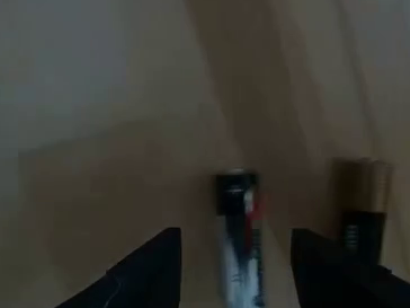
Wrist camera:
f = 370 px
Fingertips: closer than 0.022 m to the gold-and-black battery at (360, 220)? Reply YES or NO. NO
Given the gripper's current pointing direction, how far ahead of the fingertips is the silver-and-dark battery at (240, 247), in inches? 0.3 in
